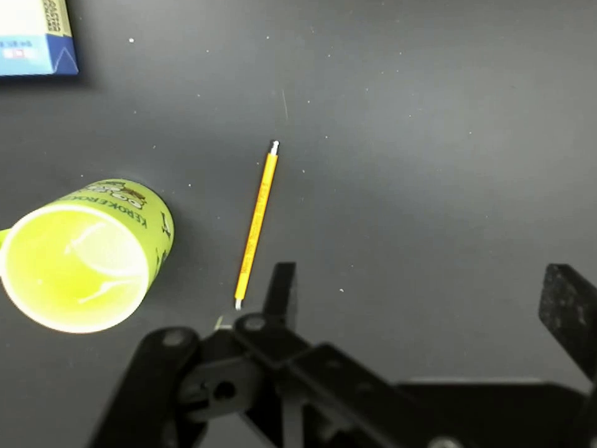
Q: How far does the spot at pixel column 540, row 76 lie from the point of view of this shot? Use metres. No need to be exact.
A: 0.39 metres
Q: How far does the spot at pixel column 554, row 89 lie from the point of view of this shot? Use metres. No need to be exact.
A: 0.39 metres
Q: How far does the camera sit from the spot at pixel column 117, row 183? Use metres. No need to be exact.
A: 0.36 metres
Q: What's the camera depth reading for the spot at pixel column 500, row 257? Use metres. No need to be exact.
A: 0.43 metres
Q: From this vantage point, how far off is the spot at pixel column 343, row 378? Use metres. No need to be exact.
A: 0.09 metres
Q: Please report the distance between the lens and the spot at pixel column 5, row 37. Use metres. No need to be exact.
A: 0.31 metres
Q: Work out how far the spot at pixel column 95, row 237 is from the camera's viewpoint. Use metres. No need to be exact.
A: 0.38 metres
